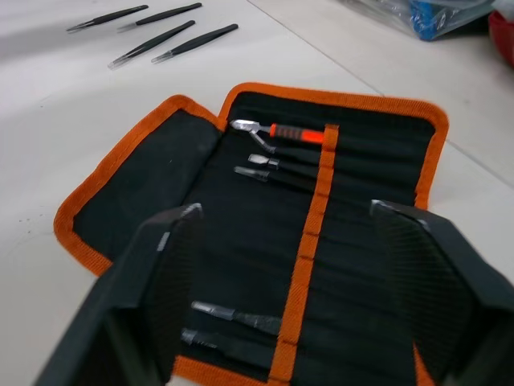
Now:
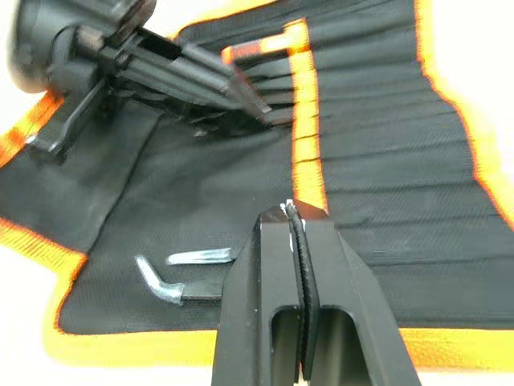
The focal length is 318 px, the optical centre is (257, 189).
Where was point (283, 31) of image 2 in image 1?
[321, 130]
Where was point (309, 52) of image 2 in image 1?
[334, 154]
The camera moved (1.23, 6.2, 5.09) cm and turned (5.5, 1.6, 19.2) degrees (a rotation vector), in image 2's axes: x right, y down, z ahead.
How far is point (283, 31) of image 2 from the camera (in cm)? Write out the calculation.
In image 1: (321, 130)
Lens distortion: small
With the camera's turn undone = (321, 130) rotated by (-5.5, -1.6, -19.2) degrees = (294, 145)
Parallax in y = 145 - 31 = 114 px
Pixels from centre = 145 - 189 = -44 px
Depth = (focal length × move down - pixels from centre × move ahead) / parallax = (318 × 6.2 - (-44) × 5.09) / 114 = (1971.6 - (-223.96)) / 114 = 2195.56 / 114 = 19.3 cm
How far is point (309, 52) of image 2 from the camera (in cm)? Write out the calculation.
In image 1: (334, 154)
Lens distortion: small
With the camera's turn undone = (334, 154) rotated by (-5.5, -1.6, -19.2) degrees = (314, 163)
Parallax in y = 163 - 52 = 111 px
Pixels from centre = 163 - 189 = -26 px
Depth = (focal length × move down - pixels from centre × move ahead) / parallax = (318 × 6.2 - (-26) × 5.09) / 111 = (1971.6 - (-132.34)) / 111 = 2103.94 / 111 = 19.0 cm
